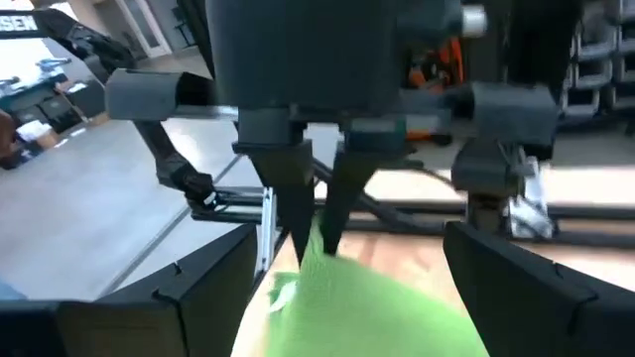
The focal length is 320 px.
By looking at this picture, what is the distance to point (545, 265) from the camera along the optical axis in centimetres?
7.3

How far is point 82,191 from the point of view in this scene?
3.27m

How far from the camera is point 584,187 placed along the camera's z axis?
20.40 inches

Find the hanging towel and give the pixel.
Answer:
(367, 307)

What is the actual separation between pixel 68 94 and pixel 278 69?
6329mm

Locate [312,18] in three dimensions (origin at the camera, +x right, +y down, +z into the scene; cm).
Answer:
(-0.2, -3.9, 7.6)

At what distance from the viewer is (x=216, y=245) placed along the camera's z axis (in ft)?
0.28

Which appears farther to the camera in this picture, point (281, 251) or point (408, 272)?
point (281, 251)

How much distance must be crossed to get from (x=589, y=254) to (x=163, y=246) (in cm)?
227.1

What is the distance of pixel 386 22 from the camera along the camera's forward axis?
0.08 metres

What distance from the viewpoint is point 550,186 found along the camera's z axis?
53.9 cm

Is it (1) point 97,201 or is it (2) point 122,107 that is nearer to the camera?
(2) point 122,107

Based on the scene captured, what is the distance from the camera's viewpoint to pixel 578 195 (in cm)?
50.5

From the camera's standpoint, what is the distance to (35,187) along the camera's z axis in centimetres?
374.6

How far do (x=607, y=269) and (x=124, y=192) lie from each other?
11.105ft

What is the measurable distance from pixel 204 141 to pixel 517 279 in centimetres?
366.4

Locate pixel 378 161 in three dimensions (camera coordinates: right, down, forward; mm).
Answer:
(24, -8, 129)

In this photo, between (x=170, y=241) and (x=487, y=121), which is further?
(x=170, y=241)
